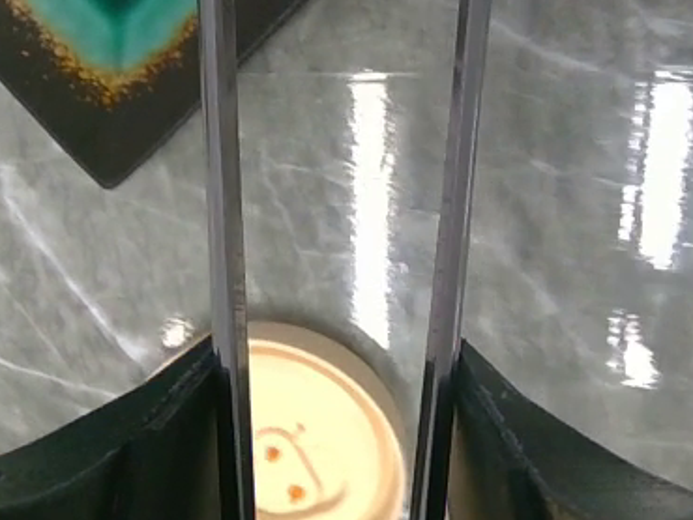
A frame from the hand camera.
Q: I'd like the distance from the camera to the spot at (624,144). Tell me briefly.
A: About 25cm from the camera.
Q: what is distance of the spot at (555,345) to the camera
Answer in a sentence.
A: It's about 28cm away.
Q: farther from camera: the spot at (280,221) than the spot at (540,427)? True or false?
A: true
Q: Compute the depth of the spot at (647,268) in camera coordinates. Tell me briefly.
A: 26cm, roughly.
